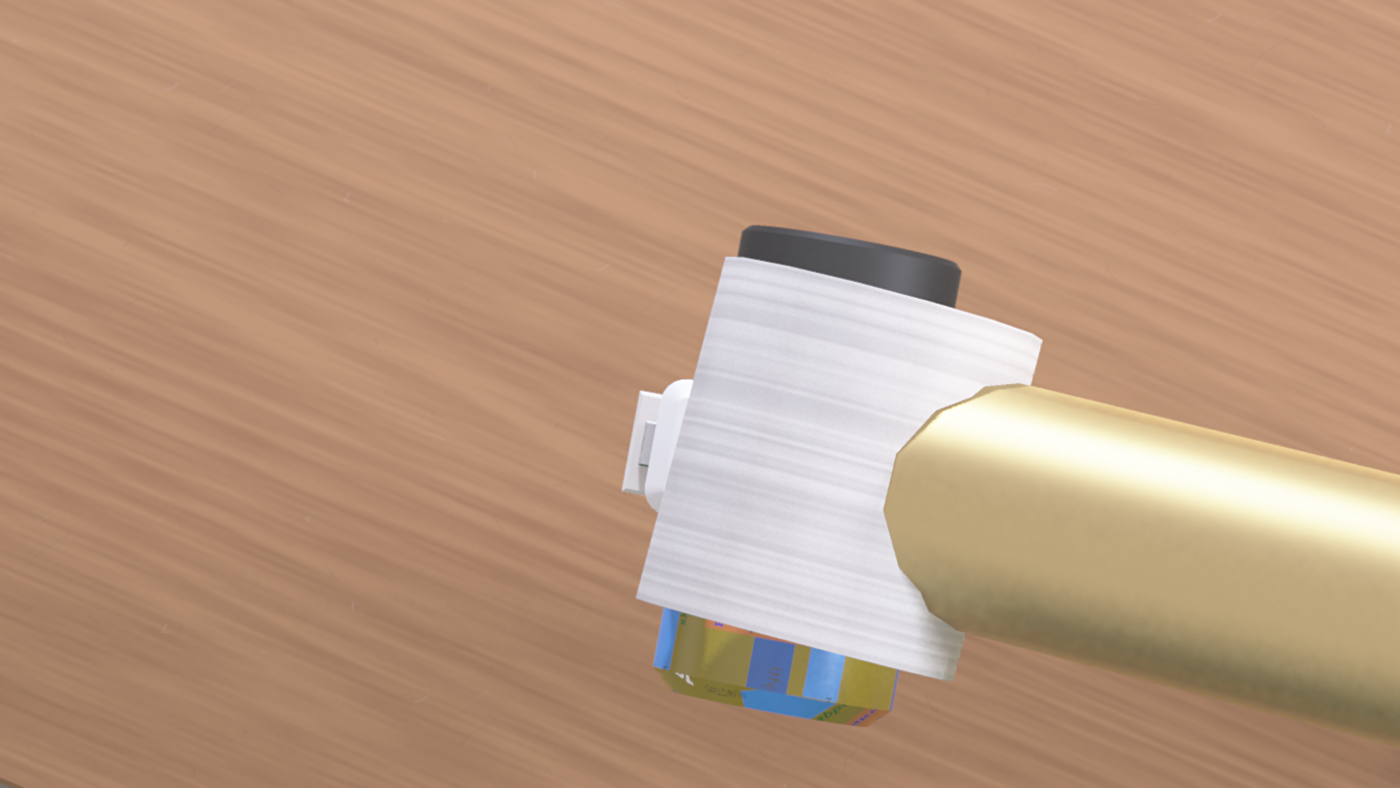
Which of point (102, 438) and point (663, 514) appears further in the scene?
point (102, 438)

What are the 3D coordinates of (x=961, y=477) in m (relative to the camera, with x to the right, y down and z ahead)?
(0.063, 0.020, 1.253)

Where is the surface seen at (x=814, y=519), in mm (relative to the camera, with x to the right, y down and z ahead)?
(28, 30, 1259)

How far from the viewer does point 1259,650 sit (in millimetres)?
1224

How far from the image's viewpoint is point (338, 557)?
1797 millimetres

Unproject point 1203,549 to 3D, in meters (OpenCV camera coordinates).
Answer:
(0.118, 0.036, 1.227)

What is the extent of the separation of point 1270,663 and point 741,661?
0.299 meters

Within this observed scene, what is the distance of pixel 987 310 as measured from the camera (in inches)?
70.86

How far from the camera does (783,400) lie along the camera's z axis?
1264mm

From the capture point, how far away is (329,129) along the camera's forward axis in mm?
1801

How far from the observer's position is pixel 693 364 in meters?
1.799

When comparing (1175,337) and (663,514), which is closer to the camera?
(663,514)

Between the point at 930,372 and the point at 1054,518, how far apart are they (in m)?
0.049

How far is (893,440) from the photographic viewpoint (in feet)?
4.135

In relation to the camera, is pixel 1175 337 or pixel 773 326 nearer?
pixel 773 326

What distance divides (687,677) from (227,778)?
33.3 centimetres

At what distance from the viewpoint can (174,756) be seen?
70.66 inches

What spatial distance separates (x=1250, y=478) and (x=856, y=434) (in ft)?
0.316

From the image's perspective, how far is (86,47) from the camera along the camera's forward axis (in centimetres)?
180.1

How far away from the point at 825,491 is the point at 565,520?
0.544 m

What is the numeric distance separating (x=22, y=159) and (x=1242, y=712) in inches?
18.12
